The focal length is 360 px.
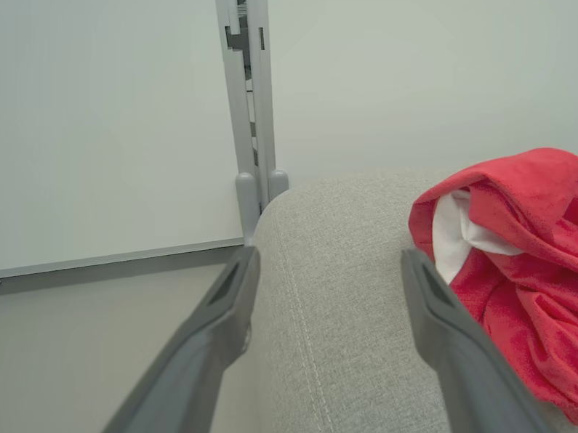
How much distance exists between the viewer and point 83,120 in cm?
65.1

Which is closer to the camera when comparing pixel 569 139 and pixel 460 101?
pixel 460 101

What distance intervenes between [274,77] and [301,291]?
0.480 m

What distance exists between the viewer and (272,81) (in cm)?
67.1

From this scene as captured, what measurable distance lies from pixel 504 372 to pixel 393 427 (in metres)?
0.159

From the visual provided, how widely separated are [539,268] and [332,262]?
167 mm

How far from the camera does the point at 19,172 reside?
2.212 ft

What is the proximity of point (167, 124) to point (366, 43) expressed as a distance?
39.5 centimetres

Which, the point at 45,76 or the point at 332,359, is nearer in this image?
the point at 332,359

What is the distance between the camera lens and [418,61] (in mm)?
691

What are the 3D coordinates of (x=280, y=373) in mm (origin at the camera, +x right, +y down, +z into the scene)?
(-7, 123, 278)

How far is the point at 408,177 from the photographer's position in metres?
0.434

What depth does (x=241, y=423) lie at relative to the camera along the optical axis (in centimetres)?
53.9

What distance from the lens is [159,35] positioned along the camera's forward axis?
60.7 cm

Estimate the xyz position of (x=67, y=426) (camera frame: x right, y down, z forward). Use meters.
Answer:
(-0.341, 0.323, 0.554)

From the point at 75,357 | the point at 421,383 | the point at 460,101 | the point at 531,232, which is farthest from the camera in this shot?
the point at 460,101

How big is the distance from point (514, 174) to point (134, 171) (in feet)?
2.210

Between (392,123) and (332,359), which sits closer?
(332,359)

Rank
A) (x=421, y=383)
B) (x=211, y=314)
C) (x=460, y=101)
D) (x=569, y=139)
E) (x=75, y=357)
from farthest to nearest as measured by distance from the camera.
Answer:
(x=569, y=139) > (x=460, y=101) > (x=75, y=357) > (x=421, y=383) > (x=211, y=314)

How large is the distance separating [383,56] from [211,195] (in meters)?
0.439

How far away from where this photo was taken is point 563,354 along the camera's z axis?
0.165m

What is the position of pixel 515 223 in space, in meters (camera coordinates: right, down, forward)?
(0.122, 0.004, 0.182)

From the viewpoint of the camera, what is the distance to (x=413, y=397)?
205 millimetres
